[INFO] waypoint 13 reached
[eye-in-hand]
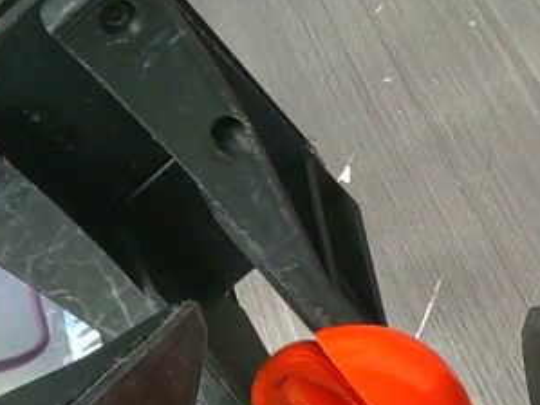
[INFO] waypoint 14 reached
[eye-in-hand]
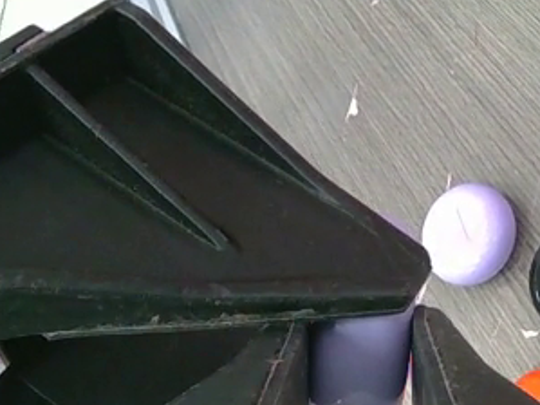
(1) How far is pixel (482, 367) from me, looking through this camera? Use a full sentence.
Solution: Looking through the camera, pixel (482, 367) is about 4.0 inches away.
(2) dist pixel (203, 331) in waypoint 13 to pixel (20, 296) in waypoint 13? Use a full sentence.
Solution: Pixel (20, 296) in waypoint 13 lies at a distance from pixel (203, 331) in waypoint 13 of about 17.3 inches.
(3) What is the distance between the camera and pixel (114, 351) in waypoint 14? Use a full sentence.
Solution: The camera sees pixel (114, 351) in waypoint 14 at a depth of 7.0 inches.
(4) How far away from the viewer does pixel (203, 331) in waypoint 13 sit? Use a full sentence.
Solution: The depth at pixel (203, 331) in waypoint 13 is 6.1 inches.
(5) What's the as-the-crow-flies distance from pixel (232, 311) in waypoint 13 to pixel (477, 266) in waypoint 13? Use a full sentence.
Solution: The 3D distance between pixel (232, 311) in waypoint 13 and pixel (477, 266) in waypoint 13 comes to 9.2 inches.
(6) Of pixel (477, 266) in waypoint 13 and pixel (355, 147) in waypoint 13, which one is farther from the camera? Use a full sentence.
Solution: Of pixel (355, 147) in waypoint 13 and pixel (477, 266) in waypoint 13, the more distant from the viewpoint is pixel (355, 147) in waypoint 13.
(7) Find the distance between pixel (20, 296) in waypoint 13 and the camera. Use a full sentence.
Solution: Pixel (20, 296) in waypoint 13 has a depth from the camera of 22.0 inches.
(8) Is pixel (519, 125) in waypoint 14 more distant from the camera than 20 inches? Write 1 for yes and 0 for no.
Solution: 0
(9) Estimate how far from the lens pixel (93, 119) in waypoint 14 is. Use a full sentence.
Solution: By my estimate, pixel (93, 119) in waypoint 14 is 5.1 inches from the camera.
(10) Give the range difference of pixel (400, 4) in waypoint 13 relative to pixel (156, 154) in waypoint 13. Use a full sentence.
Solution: Taking pixel (156, 154) in waypoint 13 as the reference, pixel (400, 4) in waypoint 13 is farther away by 11.6 inches.
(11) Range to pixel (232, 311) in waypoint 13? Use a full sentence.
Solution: From where the picture was taken, pixel (232, 311) in waypoint 13 is about 7.9 inches away.
